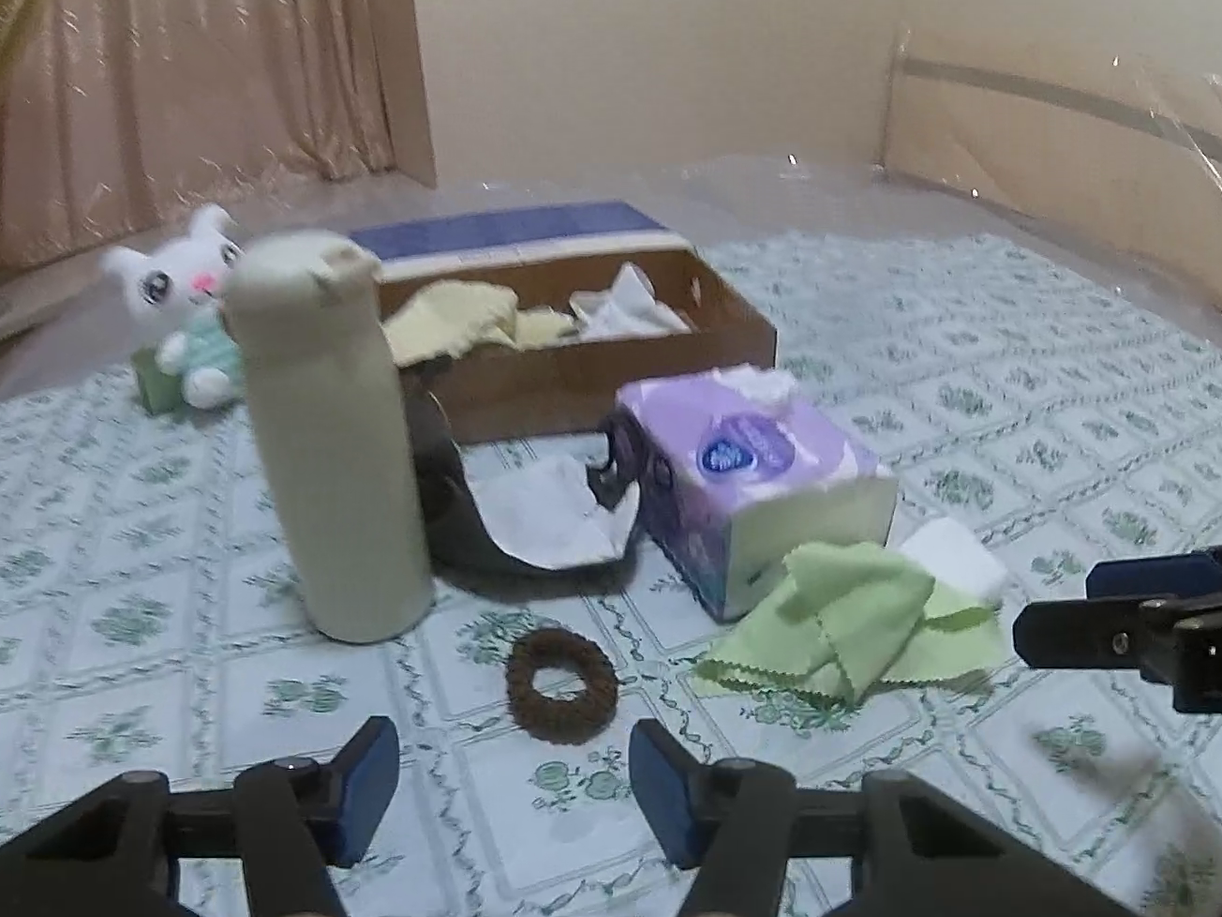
From the image, the width of the dark scrunchie is estimated at 4.5 centimeters.
The z-distance from the camera to the white plush bunny is 49.8 centimeters.
Of the two, the floral cloth at x=70, y=600 and the dark scrunchie, the one nearest the camera is the dark scrunchie.
